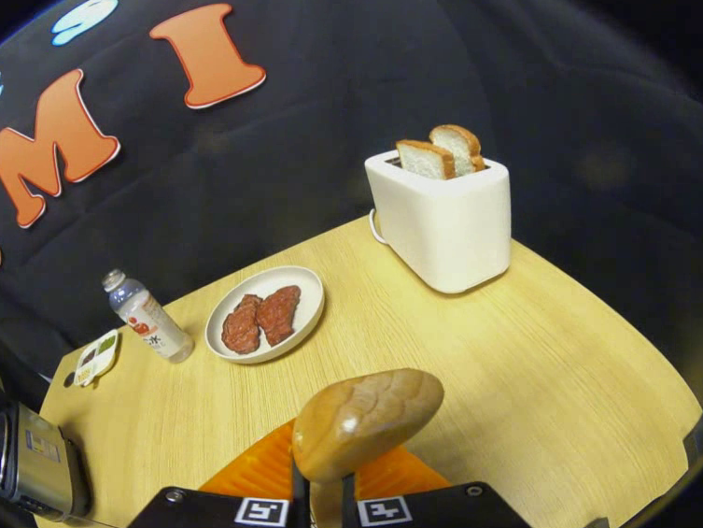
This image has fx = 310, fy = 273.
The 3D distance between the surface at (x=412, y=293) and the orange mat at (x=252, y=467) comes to 33.6 cm.
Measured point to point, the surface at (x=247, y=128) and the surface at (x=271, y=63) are 16.3 cm apart.
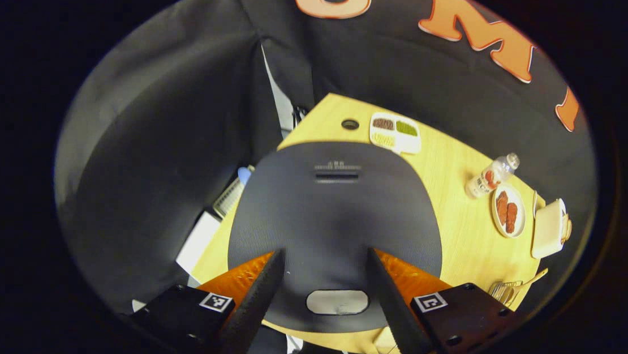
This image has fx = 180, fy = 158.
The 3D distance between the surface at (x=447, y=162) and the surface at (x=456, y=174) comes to 5.0 cm.
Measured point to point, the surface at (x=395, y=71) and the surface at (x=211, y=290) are 67.2 cm apart.
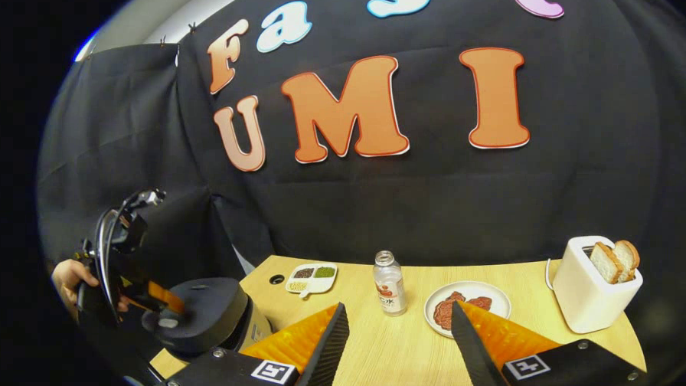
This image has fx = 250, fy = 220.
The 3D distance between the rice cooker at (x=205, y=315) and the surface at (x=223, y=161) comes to 75.7 cm.
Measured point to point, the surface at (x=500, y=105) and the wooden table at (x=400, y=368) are 70.2 cm apart.
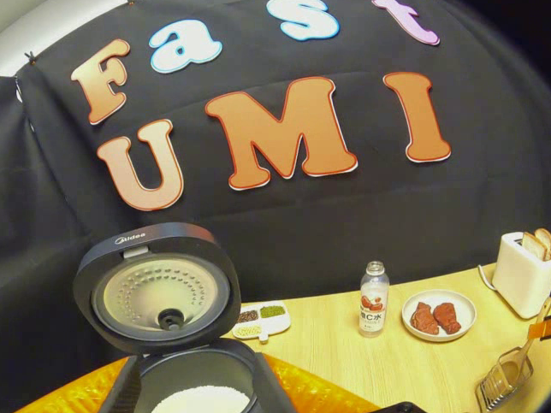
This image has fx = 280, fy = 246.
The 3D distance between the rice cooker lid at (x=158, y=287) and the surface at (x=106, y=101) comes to 79.3 cm.
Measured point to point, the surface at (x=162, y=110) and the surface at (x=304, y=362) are 84.4 cm apart.
